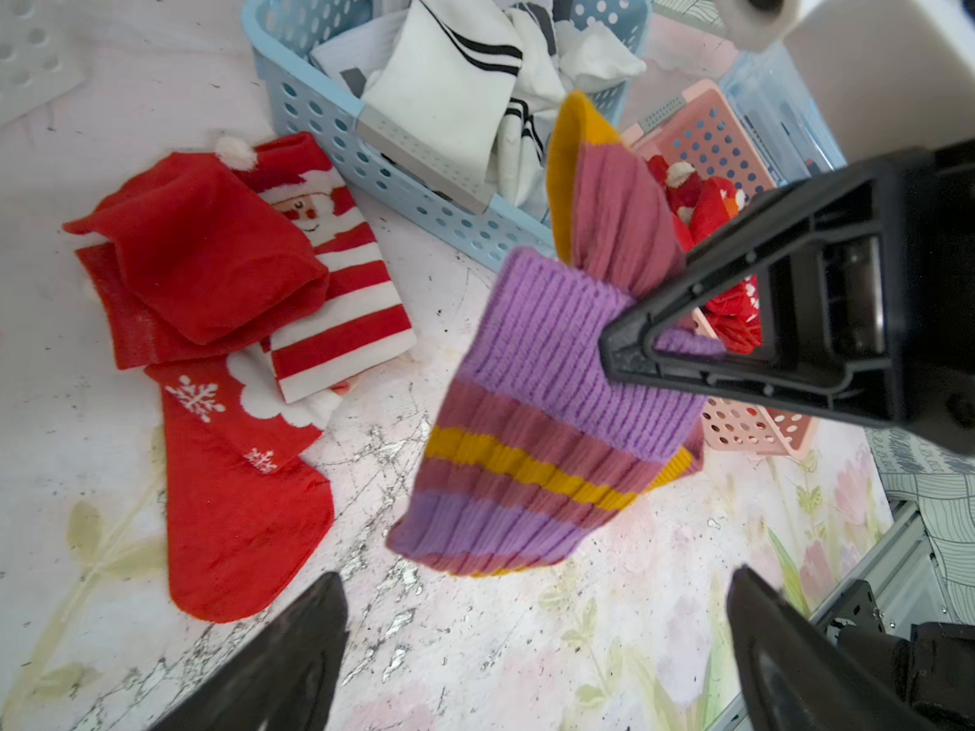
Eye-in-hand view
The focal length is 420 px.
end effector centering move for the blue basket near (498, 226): left: 1.0 in; up: 1.5 in
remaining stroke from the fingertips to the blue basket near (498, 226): 8.7 in
